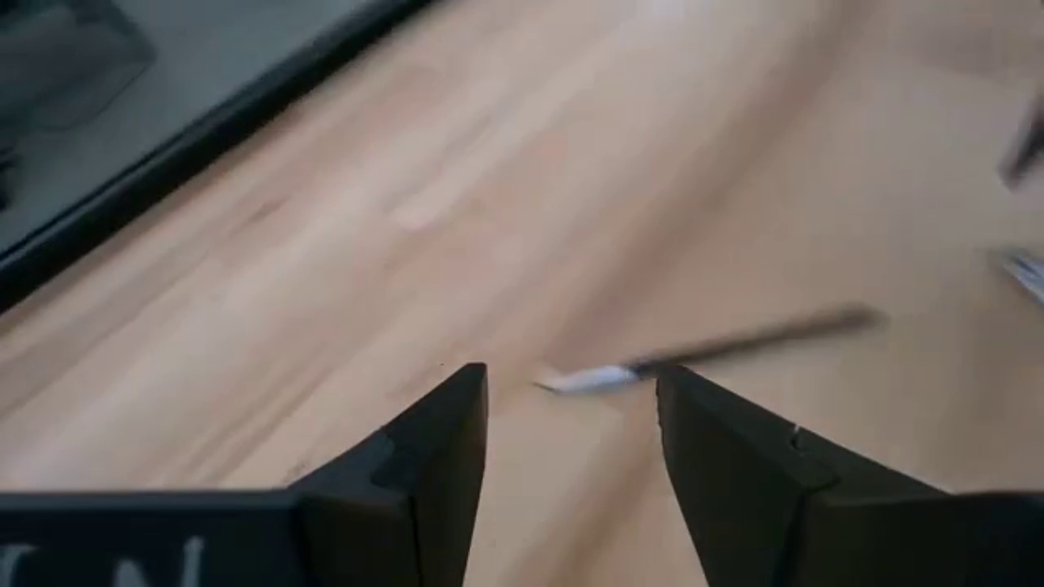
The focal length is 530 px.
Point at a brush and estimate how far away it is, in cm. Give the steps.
Pixel: (845, 318)
Endpoints: (547, 389), (879, 313)
Size in pixels = √((879 − 547)² + (389 − 313)²) = 341 px
Real size ≈ 14.2 cm
Depth = focal length × real size / size in pixels = 530 × 14.2 / 341 = 22.1 cm
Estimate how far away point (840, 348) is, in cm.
21.3
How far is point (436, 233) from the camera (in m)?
0.275
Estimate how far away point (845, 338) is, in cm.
21.5
